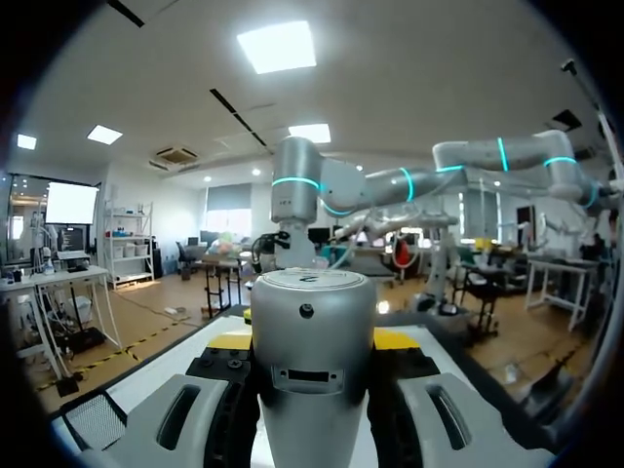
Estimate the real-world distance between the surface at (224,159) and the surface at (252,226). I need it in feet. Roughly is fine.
6ft
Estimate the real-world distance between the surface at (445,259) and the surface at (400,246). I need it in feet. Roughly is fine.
7ft
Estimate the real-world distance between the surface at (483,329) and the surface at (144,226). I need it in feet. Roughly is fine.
21ft
